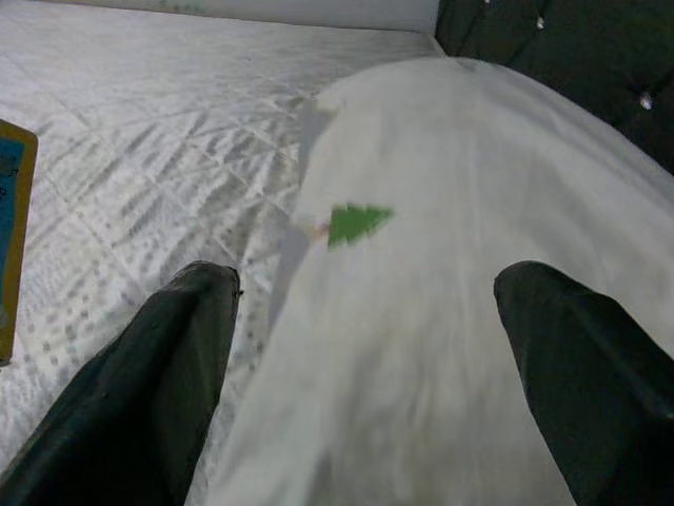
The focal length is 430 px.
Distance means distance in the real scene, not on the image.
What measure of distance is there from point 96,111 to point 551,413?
2.629 feet

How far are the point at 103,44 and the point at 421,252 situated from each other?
1.044 metres

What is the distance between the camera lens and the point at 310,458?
205 millimetres

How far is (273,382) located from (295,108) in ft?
2.066

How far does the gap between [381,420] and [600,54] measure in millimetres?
476

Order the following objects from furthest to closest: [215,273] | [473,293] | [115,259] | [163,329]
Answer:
[115,259], [473,293], [215,273], [163,329]

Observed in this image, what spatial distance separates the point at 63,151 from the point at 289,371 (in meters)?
0.549

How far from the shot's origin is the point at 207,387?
0.266ft

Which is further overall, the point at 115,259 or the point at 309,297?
the point at 115,259

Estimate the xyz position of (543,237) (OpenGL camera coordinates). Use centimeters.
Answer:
(11.6, 0.6, -24.1)

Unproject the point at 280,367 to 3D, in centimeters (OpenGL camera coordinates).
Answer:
(-3.0, -6.4, -23.0)

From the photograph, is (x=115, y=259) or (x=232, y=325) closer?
(x=232, y=325)

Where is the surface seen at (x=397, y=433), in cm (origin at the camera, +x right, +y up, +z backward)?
(2.9, -8.8, -20.3)

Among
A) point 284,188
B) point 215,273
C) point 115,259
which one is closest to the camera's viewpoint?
point 215,273

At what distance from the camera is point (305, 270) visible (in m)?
0.265

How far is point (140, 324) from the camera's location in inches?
2.69

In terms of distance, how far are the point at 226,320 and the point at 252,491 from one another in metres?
0.156

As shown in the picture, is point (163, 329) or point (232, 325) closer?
point (163, 329)

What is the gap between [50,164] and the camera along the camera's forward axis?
566mm

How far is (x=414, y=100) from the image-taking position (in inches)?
14.90

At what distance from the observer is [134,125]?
26.45 inches

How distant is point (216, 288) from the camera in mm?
86

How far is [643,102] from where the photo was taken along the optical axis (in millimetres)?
401
